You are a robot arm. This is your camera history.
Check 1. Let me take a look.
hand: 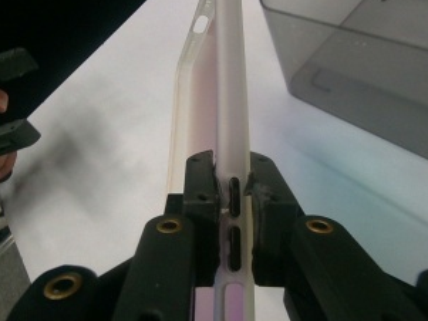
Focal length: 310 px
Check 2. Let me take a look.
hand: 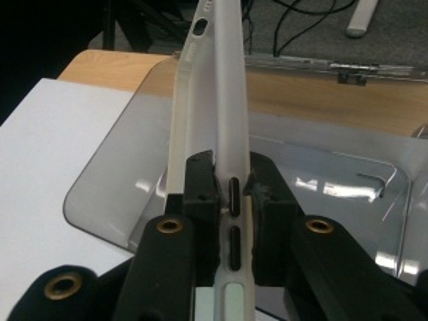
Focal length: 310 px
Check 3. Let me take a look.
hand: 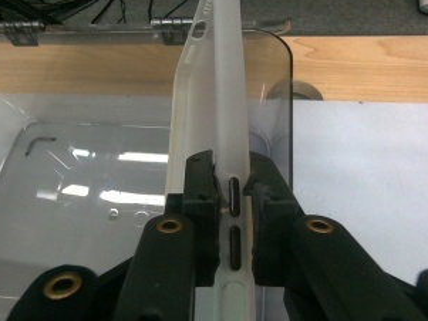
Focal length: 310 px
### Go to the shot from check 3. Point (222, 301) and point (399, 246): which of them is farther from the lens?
point (399, 246)

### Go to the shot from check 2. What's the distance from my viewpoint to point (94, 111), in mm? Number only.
414

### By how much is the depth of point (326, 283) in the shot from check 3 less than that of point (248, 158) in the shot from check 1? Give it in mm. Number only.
39

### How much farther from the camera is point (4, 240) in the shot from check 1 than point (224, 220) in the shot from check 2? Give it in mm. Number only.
1156

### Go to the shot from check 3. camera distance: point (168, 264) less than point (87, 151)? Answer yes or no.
Yes

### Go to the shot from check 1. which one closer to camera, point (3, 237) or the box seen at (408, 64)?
box seen at (408, 64)

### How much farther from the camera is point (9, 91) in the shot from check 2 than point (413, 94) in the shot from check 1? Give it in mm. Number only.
758

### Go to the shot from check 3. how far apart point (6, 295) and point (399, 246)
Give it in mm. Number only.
268

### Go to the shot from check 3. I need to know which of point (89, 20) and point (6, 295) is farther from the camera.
point (89, 20)

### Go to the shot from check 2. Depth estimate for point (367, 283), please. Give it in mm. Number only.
56

